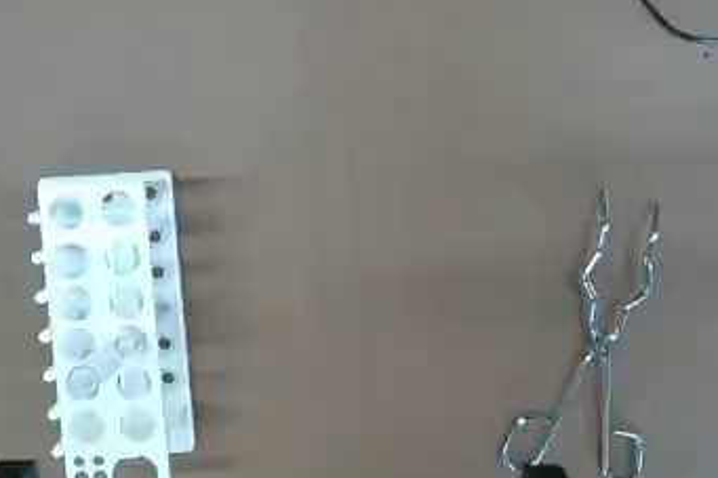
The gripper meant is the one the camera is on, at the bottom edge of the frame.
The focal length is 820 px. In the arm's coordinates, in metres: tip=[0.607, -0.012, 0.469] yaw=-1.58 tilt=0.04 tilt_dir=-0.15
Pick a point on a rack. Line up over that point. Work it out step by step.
Rack: at (110, 340)
Going straight down, the gripper lands at: (326, 222)
Gap right in the image ≈ -0.140 m
Gap up in the image ≈ -0.067 m
Image right, in the arm's axes = (cos(yaw), sin(yaw)) = (cos(-1.58), sin(-1.58)) = (-0.009, -1.000)
Image up, in the arm's axes = (-sin(yaw), cos(yaw)) = (1.000, -0.009)
Move = gap right * image right + gap up * image up = -0.140 * (-0.009, -1.000) + (-0.067) * (1.000, -0.009) = (-0.066, 0.141) m
Target = tip + move = (0.607, -0.012) + (-0.066, 0.141) = (0.541, 0.129) m
Distance to move = sqrt((-0.066)^2 + 0.141^2) = 0.156 m
Lined up before moving (within 0.02 m)? 0.156 >= 0.02, so no
